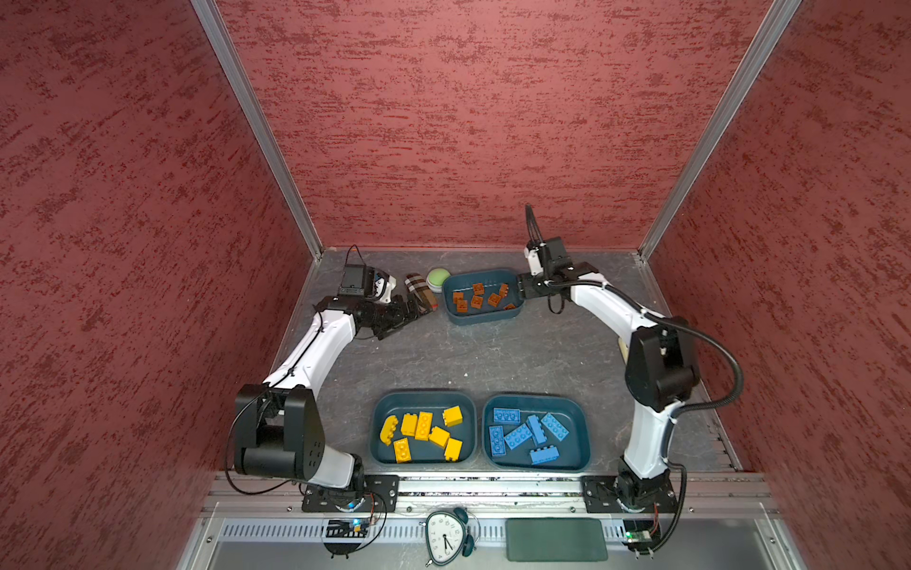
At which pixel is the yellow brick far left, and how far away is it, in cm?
(387, 431), 81.5 cm
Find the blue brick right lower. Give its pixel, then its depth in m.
(560, 431), 0.836 m
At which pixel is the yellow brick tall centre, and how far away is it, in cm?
(425, 418), 85.1 cm
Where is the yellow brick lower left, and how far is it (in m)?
(409, 423), 0.825 m
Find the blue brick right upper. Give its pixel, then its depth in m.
(537, 432), 0.816 m
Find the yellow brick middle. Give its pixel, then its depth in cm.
(439, 437), 80.9 cm
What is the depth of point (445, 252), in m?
1.25
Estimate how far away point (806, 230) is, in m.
0.69
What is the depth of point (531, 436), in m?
0.82
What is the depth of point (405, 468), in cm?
79.2
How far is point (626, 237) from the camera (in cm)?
125.0
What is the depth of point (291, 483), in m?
0.49
